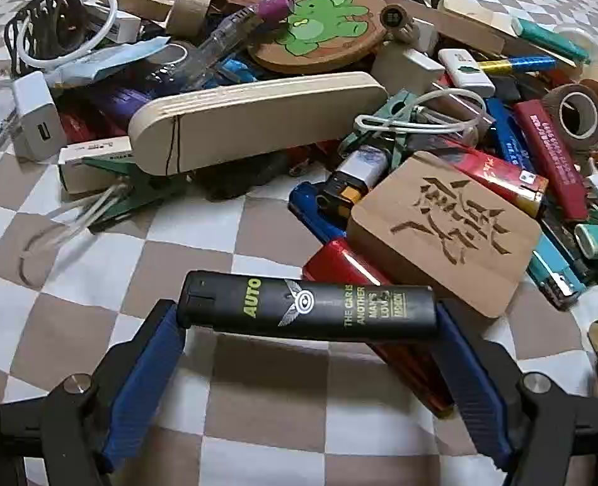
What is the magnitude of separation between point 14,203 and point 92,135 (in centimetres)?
6.2

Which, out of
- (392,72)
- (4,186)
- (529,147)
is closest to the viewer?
(4,186)

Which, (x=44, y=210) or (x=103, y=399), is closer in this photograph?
(x=103, y=399)

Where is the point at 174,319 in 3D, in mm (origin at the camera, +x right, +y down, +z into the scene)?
(-37, 23, 111)

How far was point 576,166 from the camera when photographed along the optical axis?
0.194 m

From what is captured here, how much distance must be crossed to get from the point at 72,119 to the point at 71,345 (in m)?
0.145

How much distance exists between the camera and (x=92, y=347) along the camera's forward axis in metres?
0.127

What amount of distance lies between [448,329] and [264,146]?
0.403 feet

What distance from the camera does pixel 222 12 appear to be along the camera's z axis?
0.794 ft

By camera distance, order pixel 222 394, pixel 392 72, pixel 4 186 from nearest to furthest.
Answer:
pixel 222 394
pixel 4 186
pixel 392 72

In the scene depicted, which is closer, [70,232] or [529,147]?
[70,232]

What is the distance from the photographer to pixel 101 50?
8.34 inches

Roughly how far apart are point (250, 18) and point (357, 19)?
6.8cm

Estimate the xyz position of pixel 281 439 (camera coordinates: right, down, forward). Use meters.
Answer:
(-0.006, 0.066, 0.117)

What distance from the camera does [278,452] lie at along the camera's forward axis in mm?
115

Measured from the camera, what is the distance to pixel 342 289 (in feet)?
0.375

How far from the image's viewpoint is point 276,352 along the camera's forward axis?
5.36 inches

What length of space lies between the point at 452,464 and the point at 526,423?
0.063 m

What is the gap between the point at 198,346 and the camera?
0.134 meters

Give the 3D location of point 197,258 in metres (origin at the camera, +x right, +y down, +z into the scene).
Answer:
(-0.042, 0.007, 0.159)

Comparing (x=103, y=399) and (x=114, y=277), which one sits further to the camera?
(x=114, y=277)

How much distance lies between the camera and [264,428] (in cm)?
11.9

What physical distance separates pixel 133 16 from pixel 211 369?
242 mm
